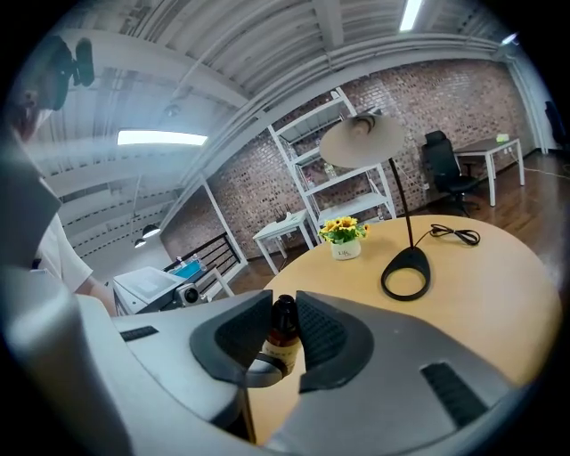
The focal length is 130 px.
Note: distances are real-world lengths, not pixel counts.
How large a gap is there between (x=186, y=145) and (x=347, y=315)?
342.0cm

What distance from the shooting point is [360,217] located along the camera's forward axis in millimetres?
2075

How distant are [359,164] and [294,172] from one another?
1458 millimetres

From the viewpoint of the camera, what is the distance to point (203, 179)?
2.996 m

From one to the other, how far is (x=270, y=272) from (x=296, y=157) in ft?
6.519

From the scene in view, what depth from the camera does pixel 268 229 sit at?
2159mm

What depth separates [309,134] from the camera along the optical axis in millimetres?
1901

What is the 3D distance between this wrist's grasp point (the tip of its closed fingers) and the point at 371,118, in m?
0.239

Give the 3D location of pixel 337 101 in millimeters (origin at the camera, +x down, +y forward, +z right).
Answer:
(-1368, 1158, 642)

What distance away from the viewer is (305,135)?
6.329ft

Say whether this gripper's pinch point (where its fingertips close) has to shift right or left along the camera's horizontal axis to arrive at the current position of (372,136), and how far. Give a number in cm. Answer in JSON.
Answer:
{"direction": "right", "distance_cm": 16.8}

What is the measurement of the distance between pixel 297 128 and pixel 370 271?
1845mm

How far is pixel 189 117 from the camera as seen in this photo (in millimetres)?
1632

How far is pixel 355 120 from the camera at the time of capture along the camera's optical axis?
147 mm

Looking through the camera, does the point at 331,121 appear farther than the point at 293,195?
No

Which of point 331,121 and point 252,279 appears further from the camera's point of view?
point 252,279

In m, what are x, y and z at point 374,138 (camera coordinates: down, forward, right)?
(-0.150, 0.189, 0.166)

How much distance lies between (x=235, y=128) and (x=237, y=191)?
128.4cm

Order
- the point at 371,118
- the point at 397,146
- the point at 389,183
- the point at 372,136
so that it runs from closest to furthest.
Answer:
the point at 371,118, the point at 397,146, the point at 372,136, the point at 389,183

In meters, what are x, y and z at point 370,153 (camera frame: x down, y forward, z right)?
(-0.136, 0.222, 0.178)

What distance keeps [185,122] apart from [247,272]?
10.546ft

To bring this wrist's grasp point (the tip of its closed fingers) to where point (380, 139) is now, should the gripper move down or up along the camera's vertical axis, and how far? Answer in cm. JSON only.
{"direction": "up", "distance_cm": 19.7}

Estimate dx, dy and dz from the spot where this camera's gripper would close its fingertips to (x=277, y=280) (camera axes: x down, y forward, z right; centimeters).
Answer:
(23.9, 53.5, -1.4)

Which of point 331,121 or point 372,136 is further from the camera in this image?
point 331,121

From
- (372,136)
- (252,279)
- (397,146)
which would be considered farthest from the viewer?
(252,279)

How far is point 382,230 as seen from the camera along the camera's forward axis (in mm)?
582

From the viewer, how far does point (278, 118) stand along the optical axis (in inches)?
79.86
